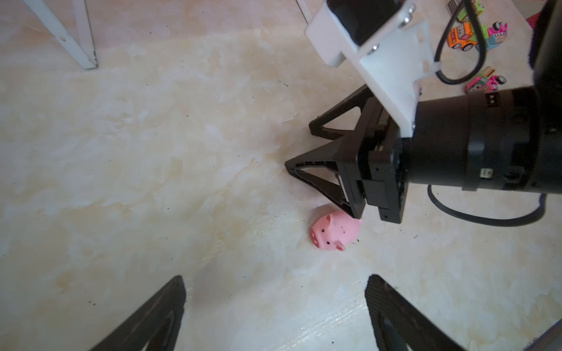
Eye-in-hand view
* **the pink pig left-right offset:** right by 5.6 cm
